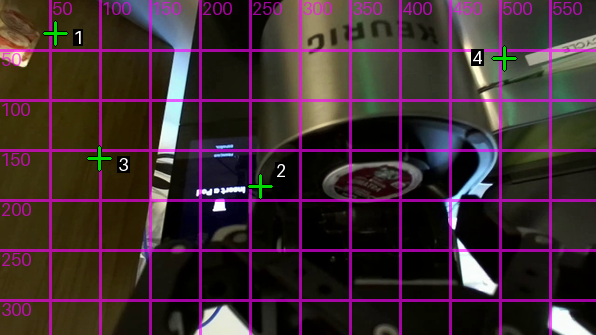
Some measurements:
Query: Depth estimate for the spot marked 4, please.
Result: ~31.4 cm.
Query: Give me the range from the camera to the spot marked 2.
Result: ~17.9 cm.
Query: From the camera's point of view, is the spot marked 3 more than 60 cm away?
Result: No.
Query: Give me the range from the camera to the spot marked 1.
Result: ~35.3 cm.
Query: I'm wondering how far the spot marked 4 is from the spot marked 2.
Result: ~27.1 cm.
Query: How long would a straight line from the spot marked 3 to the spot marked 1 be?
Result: ~13.9 cm.
